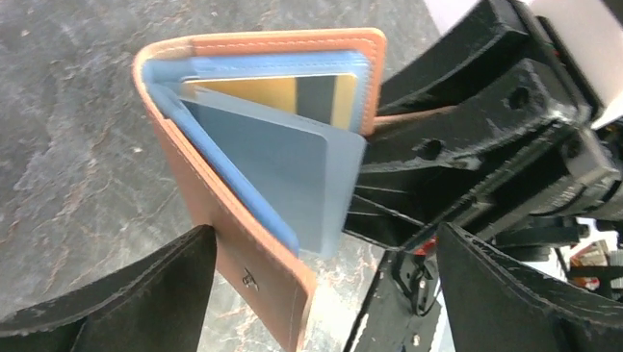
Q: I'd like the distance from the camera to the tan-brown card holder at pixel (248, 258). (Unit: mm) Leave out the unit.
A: 120
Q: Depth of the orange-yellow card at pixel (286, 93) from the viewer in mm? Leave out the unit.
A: 132
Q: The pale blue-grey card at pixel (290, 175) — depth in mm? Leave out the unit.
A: 141
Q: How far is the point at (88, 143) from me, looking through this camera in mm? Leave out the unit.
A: 221
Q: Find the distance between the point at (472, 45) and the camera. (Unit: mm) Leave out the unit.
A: 145
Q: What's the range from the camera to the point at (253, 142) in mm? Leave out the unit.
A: 132
